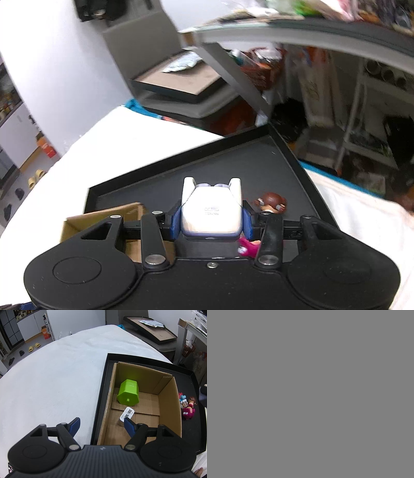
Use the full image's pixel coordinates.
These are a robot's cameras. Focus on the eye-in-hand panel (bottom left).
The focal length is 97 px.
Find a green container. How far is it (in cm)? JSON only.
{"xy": [128, 392], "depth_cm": 20.9}
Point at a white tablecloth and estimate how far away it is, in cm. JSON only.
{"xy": [51, 377], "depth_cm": 32.8}
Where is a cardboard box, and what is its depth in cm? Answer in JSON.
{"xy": [168, 403], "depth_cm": 19.6}
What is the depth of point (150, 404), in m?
0.247
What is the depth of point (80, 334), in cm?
49.9
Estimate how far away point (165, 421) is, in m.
0.192
